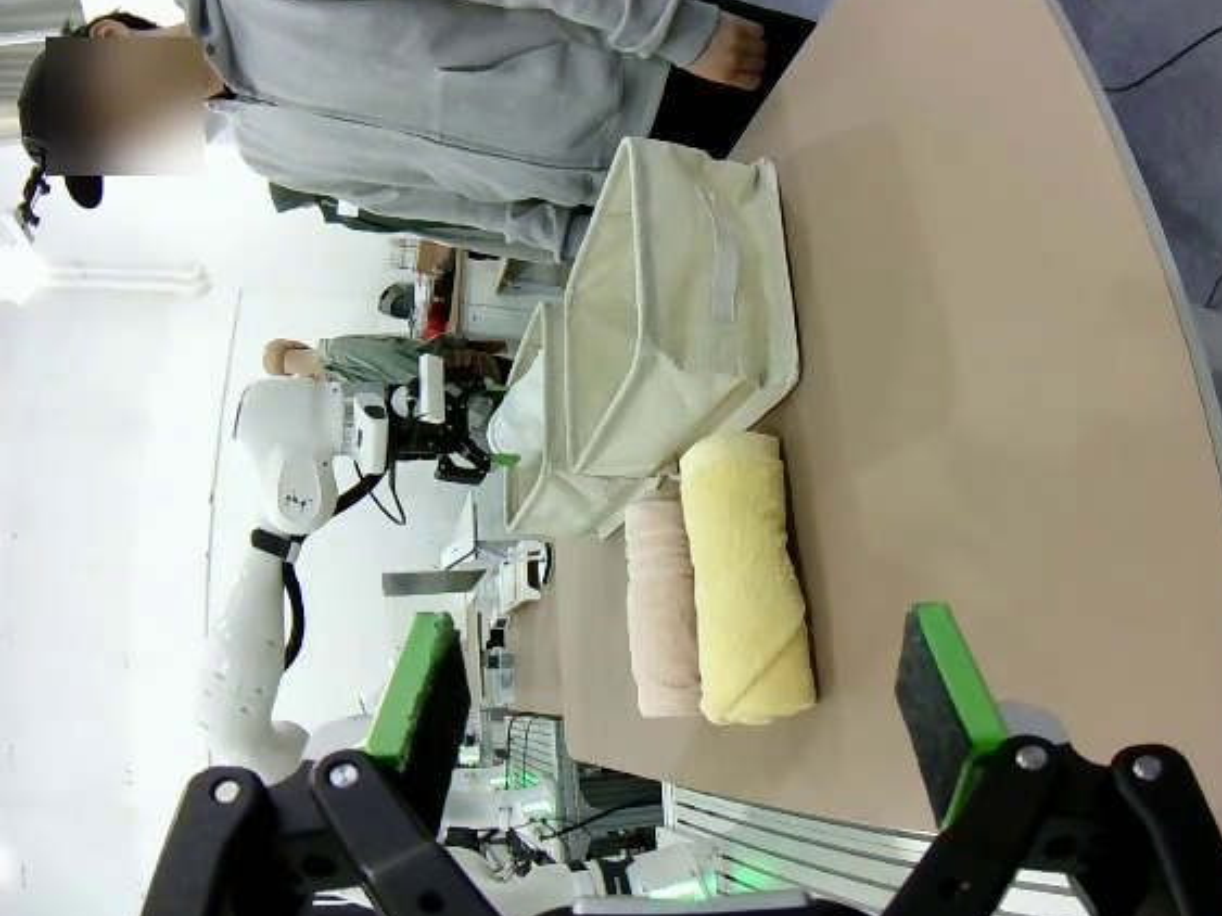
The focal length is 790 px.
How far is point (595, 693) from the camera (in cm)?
108.6
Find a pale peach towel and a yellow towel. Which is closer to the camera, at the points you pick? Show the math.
Pale peach towel: at (663, 647), depth: about 68.1 cm
Yellow towel: at (749, 604), depth: about 53.9 cm
Depths: 53.9 < 68.1
Closer to the camera: yellow towel
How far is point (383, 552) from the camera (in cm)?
473.2
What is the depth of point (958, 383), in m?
0.43
